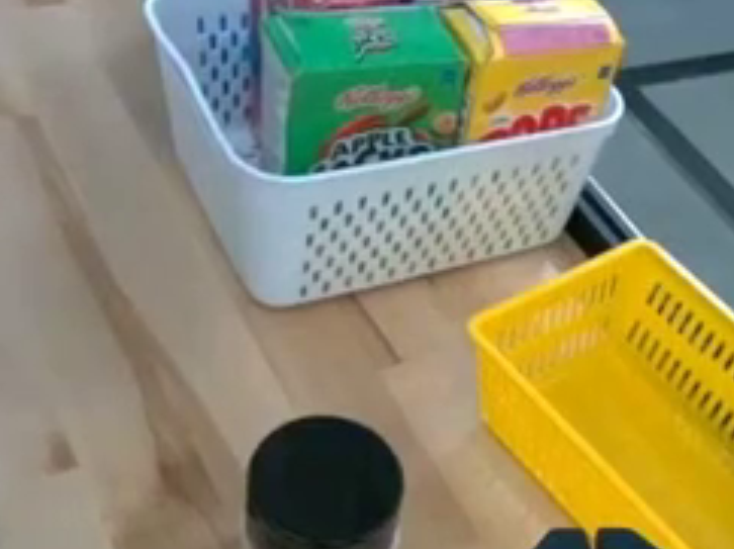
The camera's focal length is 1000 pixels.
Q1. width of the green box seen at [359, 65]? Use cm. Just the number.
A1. 7.9

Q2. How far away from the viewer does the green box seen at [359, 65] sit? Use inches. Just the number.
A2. 14.9

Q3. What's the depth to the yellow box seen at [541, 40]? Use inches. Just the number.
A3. 16.2

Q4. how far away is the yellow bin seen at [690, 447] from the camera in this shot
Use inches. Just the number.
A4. 17.9

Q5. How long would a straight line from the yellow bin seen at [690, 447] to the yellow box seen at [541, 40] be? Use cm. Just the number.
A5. 18.9

